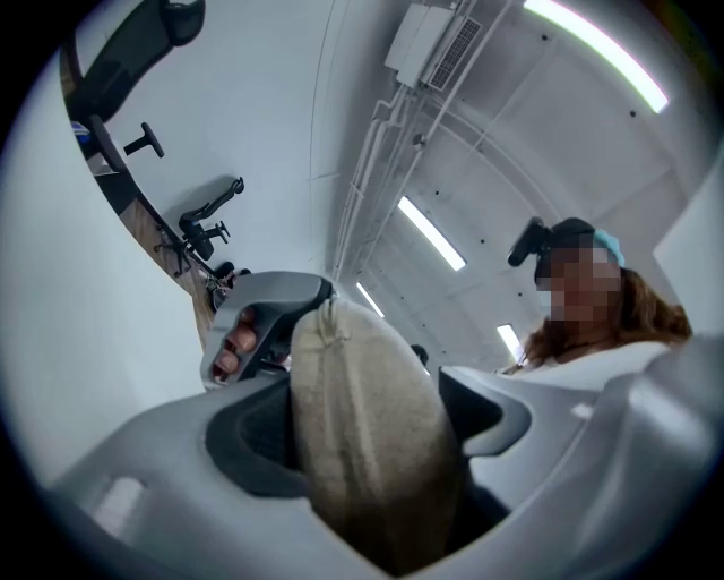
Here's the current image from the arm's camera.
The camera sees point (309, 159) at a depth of 191 centimeters.
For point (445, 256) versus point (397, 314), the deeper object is point (397, 314).
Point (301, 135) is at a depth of 154 centimeters.
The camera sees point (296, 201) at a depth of 241 centimeters.
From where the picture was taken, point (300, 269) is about 424 centimeters away.
